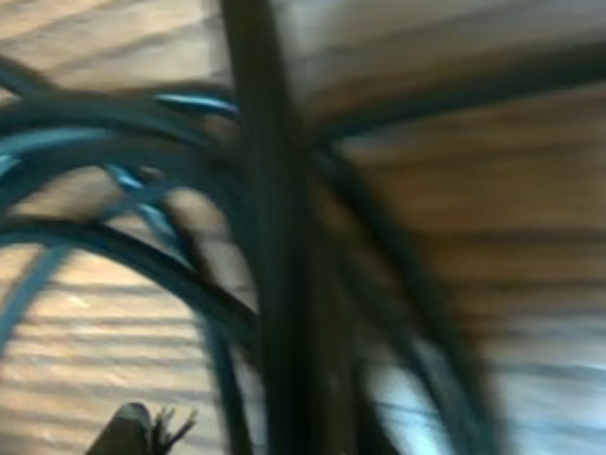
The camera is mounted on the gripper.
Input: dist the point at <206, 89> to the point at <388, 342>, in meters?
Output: Approximately 0.051 m.
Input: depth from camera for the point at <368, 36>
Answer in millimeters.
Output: Approximately 102 mm.
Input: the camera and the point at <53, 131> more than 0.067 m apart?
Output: Yes.
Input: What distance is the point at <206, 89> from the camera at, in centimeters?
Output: Approximately 11.1 cm.
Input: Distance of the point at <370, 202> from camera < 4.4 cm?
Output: No.
